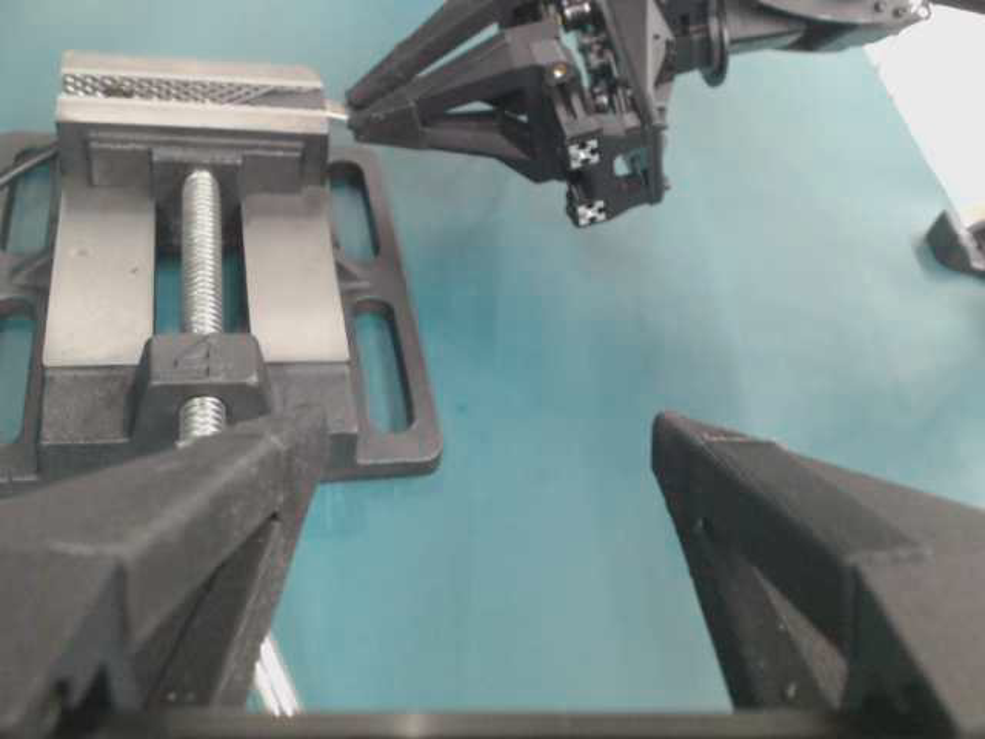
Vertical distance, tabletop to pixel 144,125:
0.05 m.
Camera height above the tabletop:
0.27 m.
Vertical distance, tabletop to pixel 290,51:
0.00 m.
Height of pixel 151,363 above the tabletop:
0.05 m.
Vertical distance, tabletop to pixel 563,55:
0.11 m.
